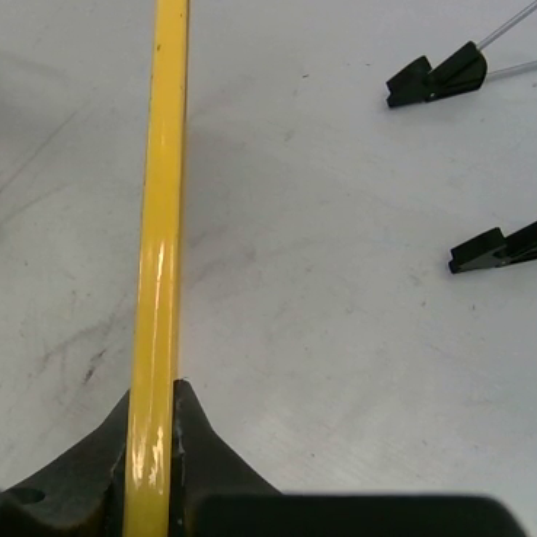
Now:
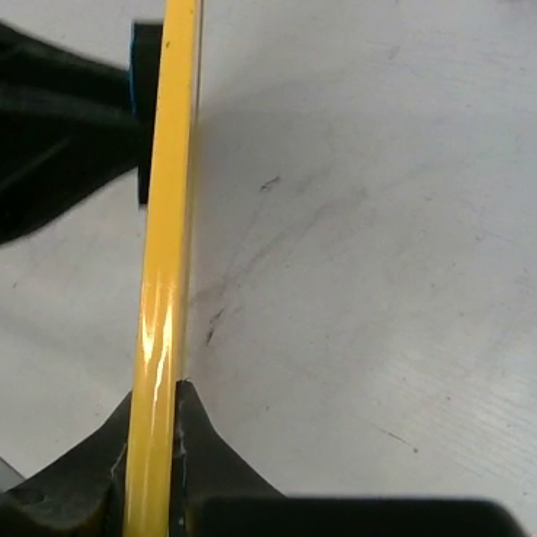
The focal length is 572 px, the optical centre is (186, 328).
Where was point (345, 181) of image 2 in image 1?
[236, 242]
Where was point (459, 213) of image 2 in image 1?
[333, 286]
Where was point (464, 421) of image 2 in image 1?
[325, 477]
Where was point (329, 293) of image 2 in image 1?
[212, 345]
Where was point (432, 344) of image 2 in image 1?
[302, 403]
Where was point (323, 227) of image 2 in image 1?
[212, 282]
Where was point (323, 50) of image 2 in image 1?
[228, 121]
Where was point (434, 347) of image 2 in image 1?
[303, 405]
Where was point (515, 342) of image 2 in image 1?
[373, 408]
